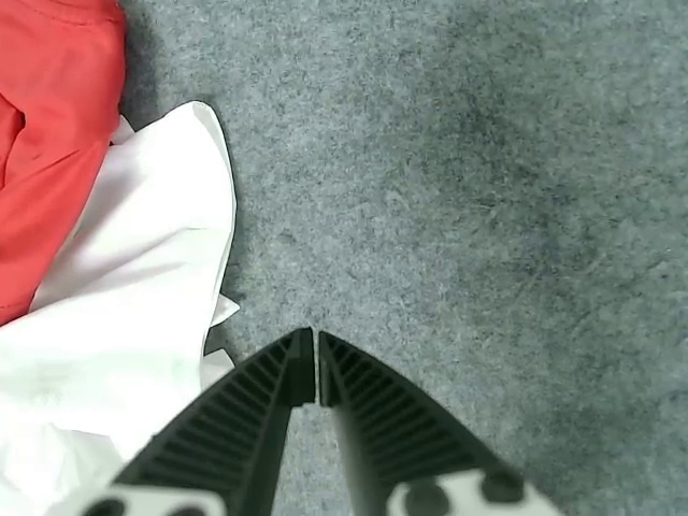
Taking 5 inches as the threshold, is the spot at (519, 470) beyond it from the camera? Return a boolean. True
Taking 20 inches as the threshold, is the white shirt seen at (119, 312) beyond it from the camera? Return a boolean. False
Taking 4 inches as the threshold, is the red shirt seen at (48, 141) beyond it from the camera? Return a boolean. True
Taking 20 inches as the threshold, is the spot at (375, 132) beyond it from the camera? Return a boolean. False
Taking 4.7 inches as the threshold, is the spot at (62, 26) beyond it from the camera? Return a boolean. True
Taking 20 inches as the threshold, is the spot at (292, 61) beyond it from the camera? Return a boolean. False
